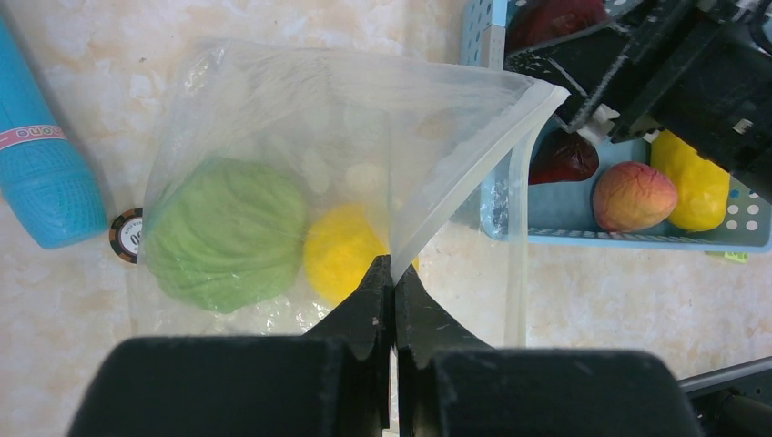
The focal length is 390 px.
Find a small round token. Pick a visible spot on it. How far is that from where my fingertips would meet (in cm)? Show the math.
Where the fingertips would meet: pixel (392, 269), depth ≈ 14.9 cm
Small round token: pixel (127, 235), depth ≈ 27.5 cm
Ahead = object depth - fingertip depth = 27.5 - 14.9 = 12.6 cm
Right of the fingertips ≈ -18.7 cm
Down from the fingertips ≈ -0.7 cm
Straight-line distance = sqrt(ahead^2 + right^2 + down^2) = sqrt(12.6^2 + (-18.7)^2 + (-0.7)^2) = 22.6 cm
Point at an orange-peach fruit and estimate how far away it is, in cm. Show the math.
Location: (634, 195)
Edge pixels: (625, 162), (642, 228)
Size in pixels = sqrt((642 - 625)^2 + (228 - 162)^2) = 68 px
Physical size ≈ 6.2 cm
Depth = focal length * physical size / size in pixels = 390 * 6.2 / 68 = 35.6 cm
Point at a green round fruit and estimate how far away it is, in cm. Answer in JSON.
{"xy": [223, 232], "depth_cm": 24.0}
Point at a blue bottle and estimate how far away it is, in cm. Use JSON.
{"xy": [40, 174], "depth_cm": 22.8}
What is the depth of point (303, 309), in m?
0.308
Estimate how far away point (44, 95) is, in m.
0.260
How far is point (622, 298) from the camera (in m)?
0.406
